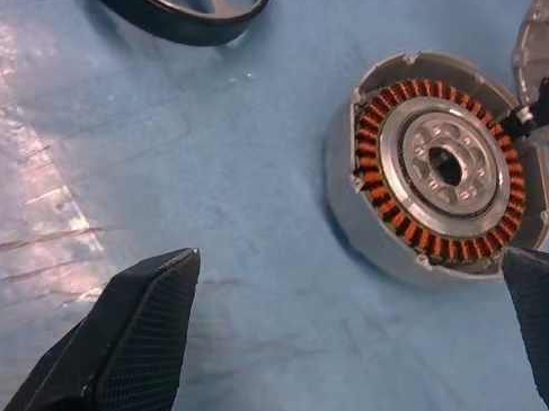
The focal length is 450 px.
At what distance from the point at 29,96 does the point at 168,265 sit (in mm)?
107

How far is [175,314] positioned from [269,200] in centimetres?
9.0

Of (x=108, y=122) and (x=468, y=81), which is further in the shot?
(x=468, y=81)

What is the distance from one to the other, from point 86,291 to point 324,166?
101 mm

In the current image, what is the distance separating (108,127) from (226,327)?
8.2 cm

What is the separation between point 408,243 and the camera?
6.27 inches

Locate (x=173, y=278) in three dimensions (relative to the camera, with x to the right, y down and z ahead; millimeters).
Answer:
(-19, 14, 86)

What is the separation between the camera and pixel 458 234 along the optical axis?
0.553 feet

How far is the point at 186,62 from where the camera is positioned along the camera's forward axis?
0.178 m

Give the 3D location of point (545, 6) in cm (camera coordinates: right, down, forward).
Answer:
(11.2, -8.3, 17.8)

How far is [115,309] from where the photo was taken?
7.1 cm

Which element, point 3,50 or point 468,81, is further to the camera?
point 468,81

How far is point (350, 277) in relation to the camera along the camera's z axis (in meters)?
0.174

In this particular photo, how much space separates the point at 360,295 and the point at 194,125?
0.092 meters

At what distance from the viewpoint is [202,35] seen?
0.167 metres

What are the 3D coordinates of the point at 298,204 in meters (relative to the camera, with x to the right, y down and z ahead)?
(0.010, 0.000, 0.177)

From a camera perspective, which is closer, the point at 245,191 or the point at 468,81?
the point at 245,191

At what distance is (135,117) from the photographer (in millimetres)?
167

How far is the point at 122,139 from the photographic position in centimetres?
16.3

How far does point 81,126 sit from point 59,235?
0.131 ft

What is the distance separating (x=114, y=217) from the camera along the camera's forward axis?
0.499 ft
